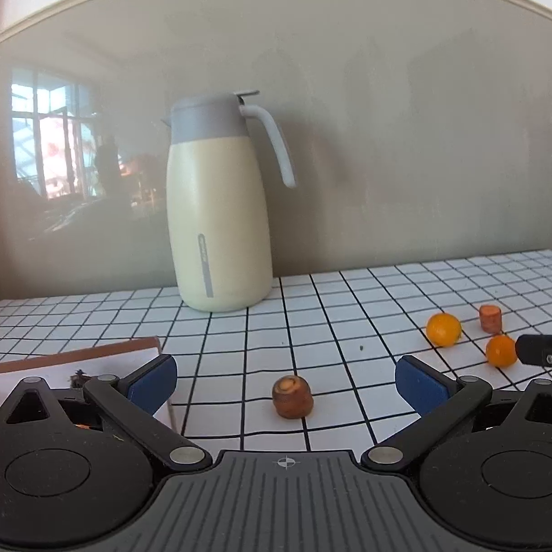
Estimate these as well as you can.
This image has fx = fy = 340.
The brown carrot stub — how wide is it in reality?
I'd estimate 0.030 m.
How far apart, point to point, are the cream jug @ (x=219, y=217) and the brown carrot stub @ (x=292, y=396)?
0.231 m
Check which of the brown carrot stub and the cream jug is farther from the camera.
I'd go with the cream jug.
